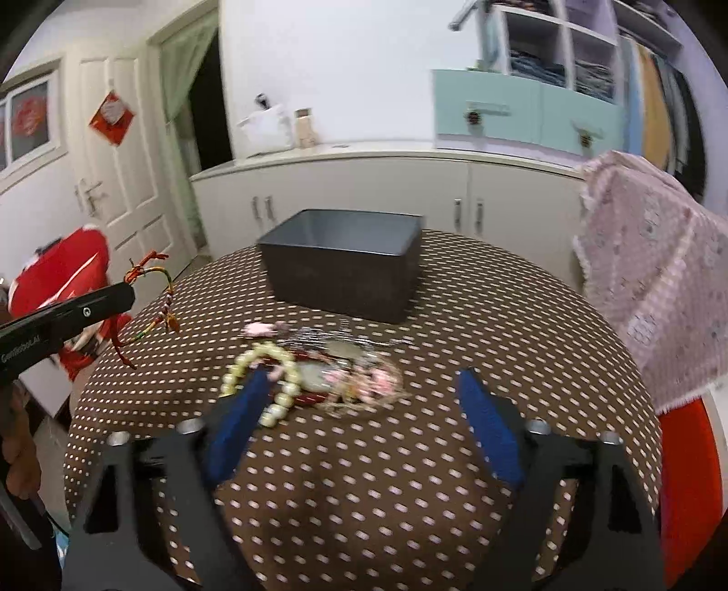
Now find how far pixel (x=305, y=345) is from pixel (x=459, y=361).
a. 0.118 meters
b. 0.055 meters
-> a
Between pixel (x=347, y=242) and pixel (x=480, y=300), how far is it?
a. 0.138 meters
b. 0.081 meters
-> a
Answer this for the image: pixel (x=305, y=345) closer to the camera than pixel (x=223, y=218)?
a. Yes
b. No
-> a
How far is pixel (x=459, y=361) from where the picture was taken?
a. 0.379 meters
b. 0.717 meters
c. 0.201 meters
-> c
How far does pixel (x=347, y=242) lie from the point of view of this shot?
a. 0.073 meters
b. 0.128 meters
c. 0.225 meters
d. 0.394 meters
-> c
